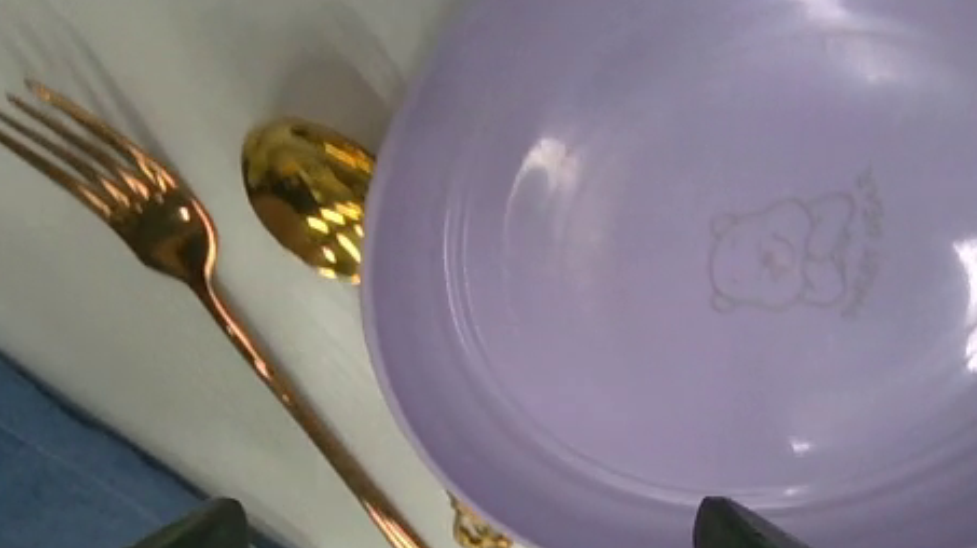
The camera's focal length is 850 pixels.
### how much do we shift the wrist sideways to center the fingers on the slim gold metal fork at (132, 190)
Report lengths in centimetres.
8.1 cm to the left.

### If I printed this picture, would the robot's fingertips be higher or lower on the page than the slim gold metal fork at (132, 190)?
Lower.

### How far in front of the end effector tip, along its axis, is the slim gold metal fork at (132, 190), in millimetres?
86 mm.

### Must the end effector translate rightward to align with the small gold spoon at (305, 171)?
No.

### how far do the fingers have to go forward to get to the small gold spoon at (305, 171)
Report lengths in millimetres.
70 mm.

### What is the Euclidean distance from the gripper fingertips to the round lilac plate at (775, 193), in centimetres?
10.8 cm.

